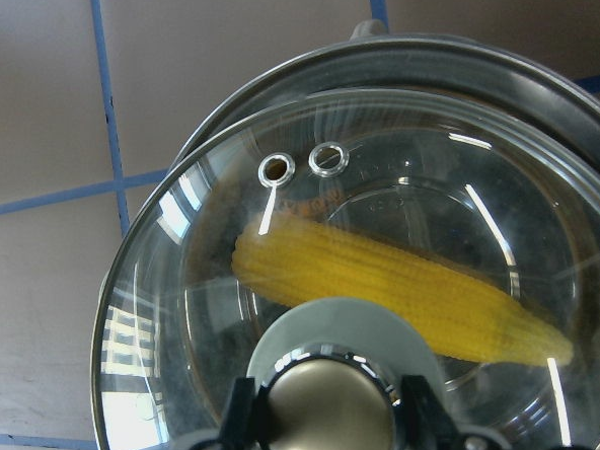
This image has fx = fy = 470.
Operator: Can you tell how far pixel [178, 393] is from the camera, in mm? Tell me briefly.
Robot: The distance from the camera to pixel [178, 393] is 243 millimeters.
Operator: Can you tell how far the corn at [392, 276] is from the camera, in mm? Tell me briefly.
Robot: The distance from the camera to the corn at [392, 276] is 235 millimeters.
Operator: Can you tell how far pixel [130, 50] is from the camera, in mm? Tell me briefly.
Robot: The distance from the camera to pixel [130, 50] is 402 millimeters.
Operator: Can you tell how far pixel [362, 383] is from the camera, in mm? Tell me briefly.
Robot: The distance from the camera to pixel [362, 383] is 132 millimeters.
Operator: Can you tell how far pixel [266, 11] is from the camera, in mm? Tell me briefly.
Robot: The distance from the camera to pixel [266, 11] is 354 millimeters.
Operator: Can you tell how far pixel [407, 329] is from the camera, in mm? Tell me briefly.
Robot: The distance from the camera to pixel [407, 329] is 159 millimeters.
